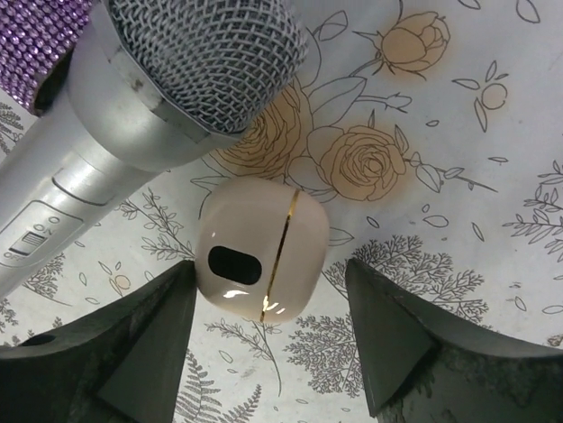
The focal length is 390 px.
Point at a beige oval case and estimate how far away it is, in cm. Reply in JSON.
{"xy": [265, 229], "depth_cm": 12.3}
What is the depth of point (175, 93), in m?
0.086
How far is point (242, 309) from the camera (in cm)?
13.6
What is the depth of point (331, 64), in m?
0.121
